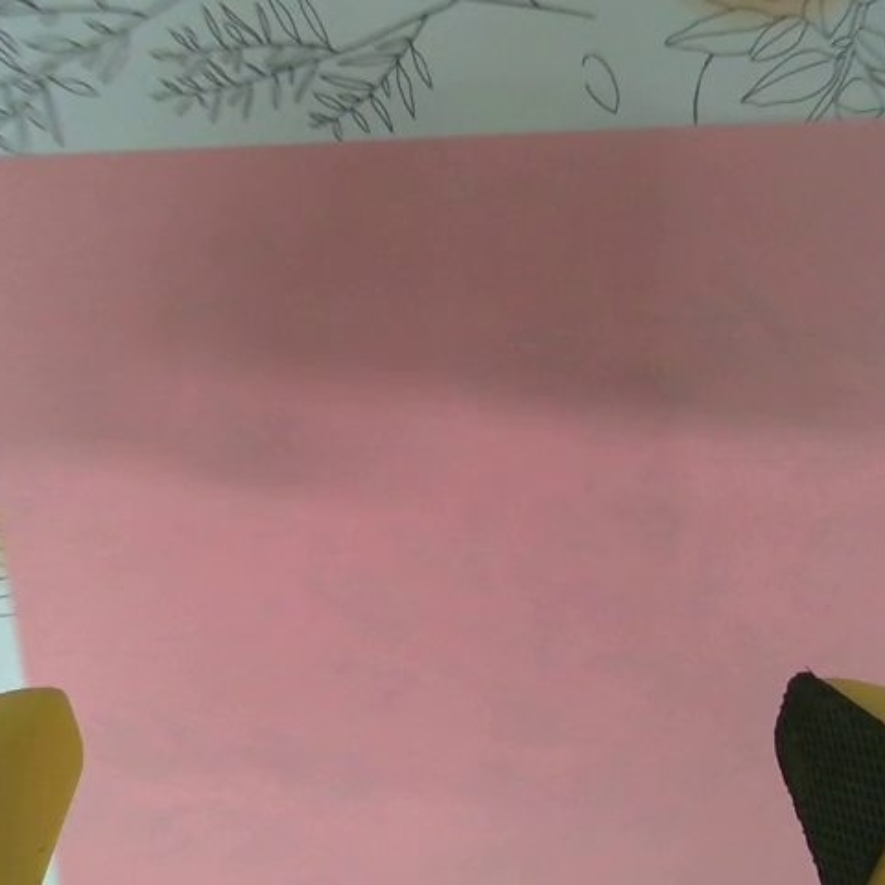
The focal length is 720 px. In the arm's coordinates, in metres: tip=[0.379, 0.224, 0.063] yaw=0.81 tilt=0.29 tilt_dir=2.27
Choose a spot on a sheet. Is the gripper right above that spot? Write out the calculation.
Sheet: at (456, 498)
Where the gripper would land: (420, 581)
Offset right in the picture ≈ 0.007 m
Offset up in the picture ≈ 0.017 m
Picture right, in the arm's axes = (cos(yaw), sin(yaw)) = (cos(0.81), sin(0.81)) = (0.689, 0.724)
Picture up, in the arm's axes = (-sin(yaw), cos(yaw)) = (-0.724, 0.689)
Move = offset right * picture right + offset up * picture up = 0.007 * (0.689, 0.724) + 0.017 * (-0.724, 0.689) = (-0.007, 0.017) m
Goal = tip + move = (0.379, 0.224) + (-0.007, 0.017) = (0.372, 0.241) m
Length of the move = sqrt((-0.007)^2 + 0.017^2) = 0.018 m
Lined up (within 0.02 m)? 0.018 < 0.02, so yes
